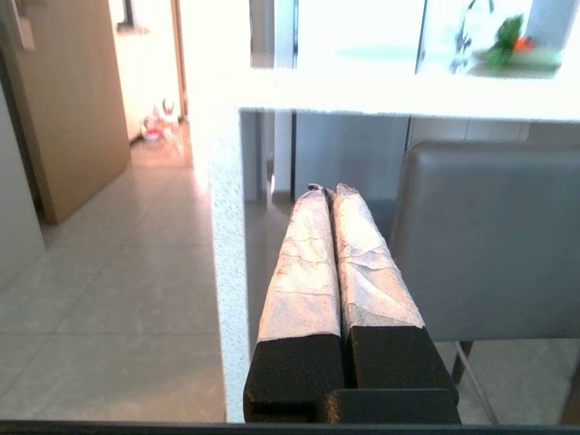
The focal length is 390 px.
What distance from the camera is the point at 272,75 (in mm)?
415

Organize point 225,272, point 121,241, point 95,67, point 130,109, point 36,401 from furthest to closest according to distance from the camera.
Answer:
point 130,109 > point 95,67 > point 121,241 > point 36,401 > point 225,272

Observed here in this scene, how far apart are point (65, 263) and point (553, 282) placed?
1810 mm

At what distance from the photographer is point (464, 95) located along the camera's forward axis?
1.388 feet

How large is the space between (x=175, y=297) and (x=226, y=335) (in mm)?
1026

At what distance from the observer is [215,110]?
428 millimetres

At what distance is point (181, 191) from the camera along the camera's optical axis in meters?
2.53

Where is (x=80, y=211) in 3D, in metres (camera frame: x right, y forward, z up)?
(-1.186, 2.236, 0.032)

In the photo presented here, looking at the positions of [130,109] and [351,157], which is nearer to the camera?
[351,157]

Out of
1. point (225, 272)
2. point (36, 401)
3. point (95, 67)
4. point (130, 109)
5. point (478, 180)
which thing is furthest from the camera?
point (130, 109)

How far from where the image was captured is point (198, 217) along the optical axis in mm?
2189

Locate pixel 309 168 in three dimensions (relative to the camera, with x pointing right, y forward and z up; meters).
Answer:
(0.115, 2.302, 0.285)

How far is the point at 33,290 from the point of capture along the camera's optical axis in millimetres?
1535

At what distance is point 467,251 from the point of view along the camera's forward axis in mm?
459

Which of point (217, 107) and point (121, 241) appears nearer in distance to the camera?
point (217, 107)

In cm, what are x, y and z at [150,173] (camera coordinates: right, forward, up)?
(-100.4, 285.3, 31.4)

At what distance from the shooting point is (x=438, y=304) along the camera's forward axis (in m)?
0.49

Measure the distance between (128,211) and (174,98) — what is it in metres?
2.35

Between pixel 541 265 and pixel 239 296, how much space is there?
0.38 m

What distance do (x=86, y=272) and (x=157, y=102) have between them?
9.568ft

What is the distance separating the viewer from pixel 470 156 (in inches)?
16.28

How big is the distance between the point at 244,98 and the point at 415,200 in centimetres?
21.6

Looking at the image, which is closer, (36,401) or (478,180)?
(478,180)
